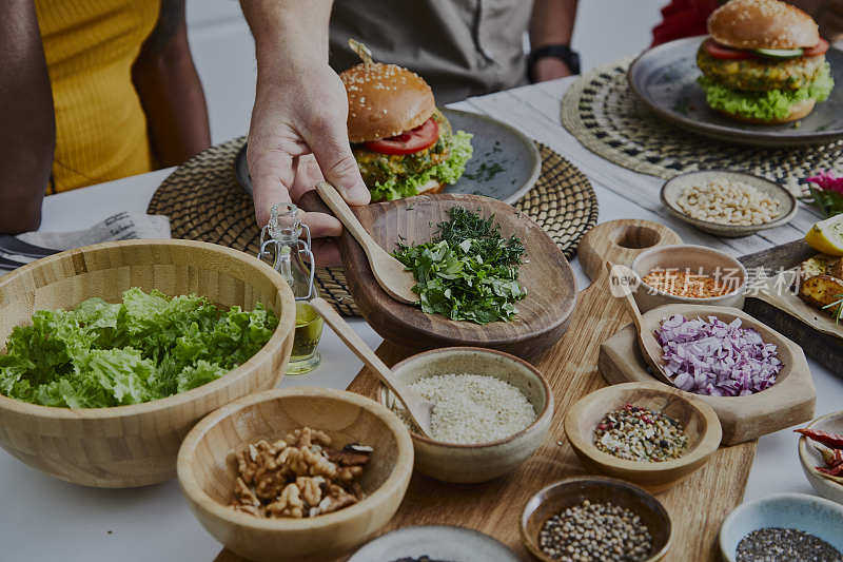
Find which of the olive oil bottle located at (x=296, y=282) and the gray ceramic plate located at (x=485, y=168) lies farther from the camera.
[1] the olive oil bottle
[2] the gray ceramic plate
[2]
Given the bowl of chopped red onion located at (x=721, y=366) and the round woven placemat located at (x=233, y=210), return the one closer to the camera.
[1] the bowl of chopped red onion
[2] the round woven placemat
[1]
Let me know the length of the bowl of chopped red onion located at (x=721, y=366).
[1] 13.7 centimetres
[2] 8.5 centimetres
[1]
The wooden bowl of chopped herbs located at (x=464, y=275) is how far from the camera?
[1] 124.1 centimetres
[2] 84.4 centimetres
[2]
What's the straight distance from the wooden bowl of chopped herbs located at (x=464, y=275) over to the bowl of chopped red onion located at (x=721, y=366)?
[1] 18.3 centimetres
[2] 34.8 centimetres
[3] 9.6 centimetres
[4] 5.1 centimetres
[1]
